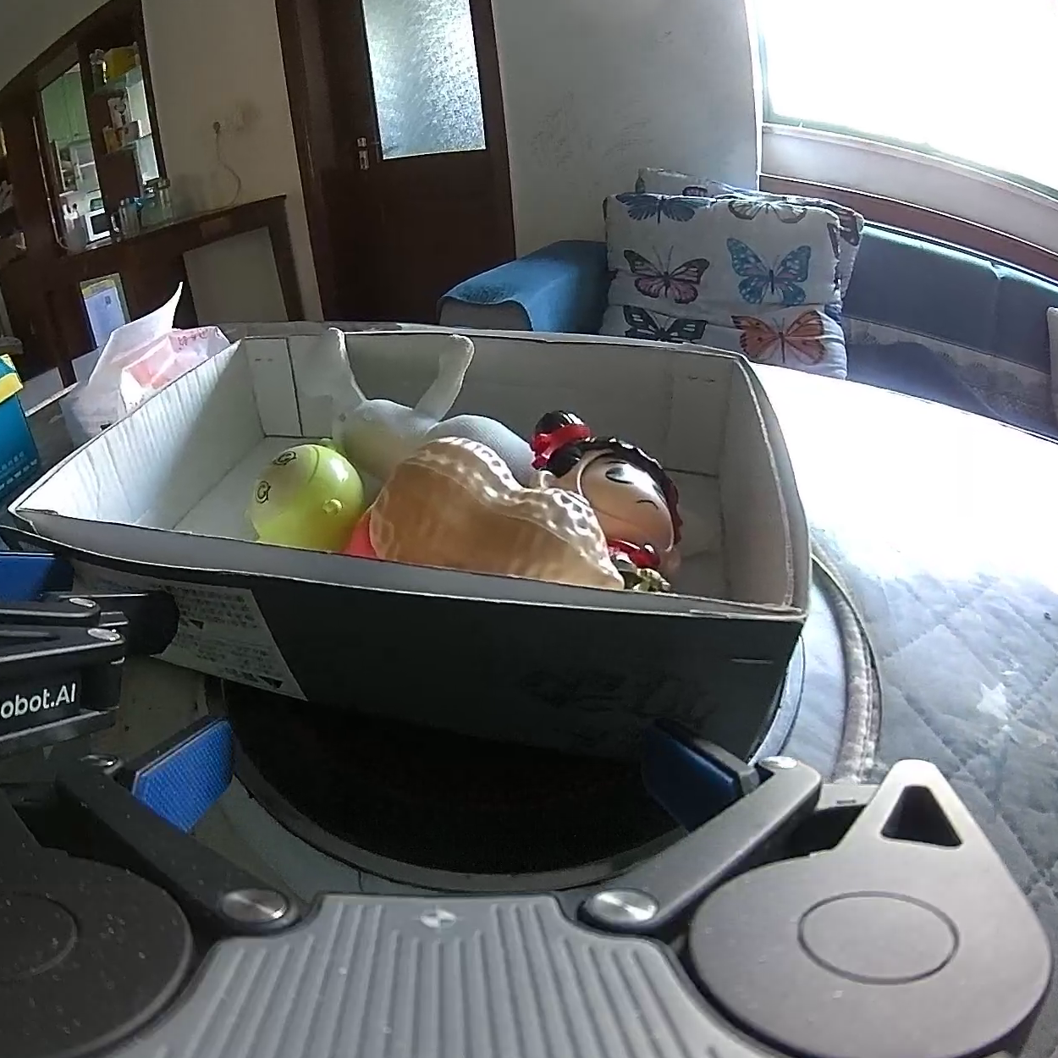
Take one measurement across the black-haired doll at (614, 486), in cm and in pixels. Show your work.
Real span ≈ 7.3 cm
Opposite edges: (555, 411), (677, 567)
Span in the image = sqrt((677 - 555)^2 + (567 - 411)^2) = 198 px
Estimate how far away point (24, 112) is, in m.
2.510
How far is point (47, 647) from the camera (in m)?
0.096
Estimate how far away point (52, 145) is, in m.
2.789
